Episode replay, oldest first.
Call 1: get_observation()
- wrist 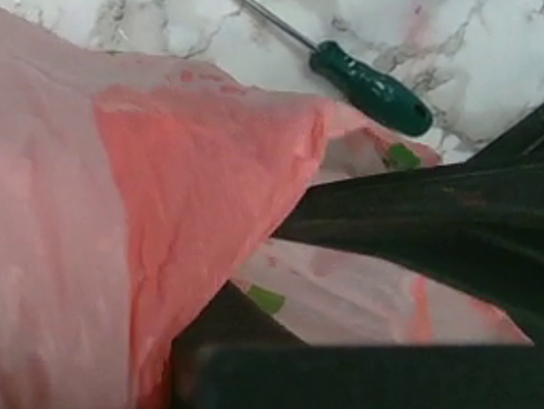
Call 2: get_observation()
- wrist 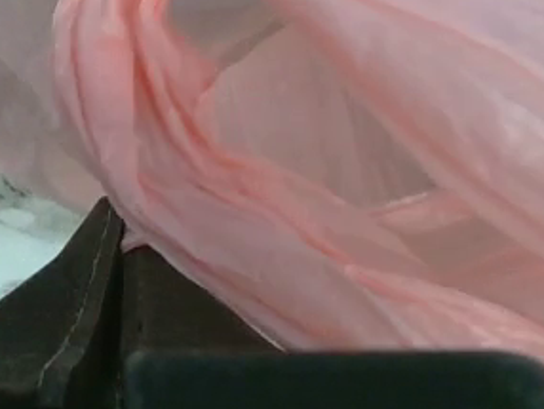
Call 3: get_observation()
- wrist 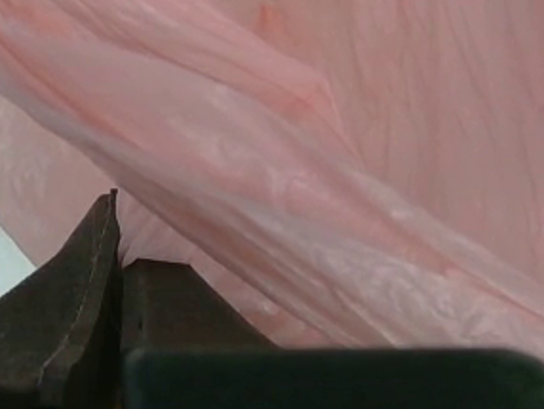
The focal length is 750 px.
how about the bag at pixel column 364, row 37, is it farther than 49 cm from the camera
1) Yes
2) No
2
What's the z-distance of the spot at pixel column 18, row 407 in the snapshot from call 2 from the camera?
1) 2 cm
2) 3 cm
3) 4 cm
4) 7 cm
3
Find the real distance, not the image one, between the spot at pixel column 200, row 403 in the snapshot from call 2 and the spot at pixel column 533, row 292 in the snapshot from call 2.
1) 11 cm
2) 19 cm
2
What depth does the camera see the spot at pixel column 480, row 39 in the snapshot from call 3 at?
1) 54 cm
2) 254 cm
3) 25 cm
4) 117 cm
3
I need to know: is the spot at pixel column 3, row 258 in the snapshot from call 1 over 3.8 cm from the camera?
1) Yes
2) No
1
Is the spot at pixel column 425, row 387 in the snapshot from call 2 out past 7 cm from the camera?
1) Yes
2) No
2
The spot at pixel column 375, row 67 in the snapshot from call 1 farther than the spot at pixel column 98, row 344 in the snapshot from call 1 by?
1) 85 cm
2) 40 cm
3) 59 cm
2
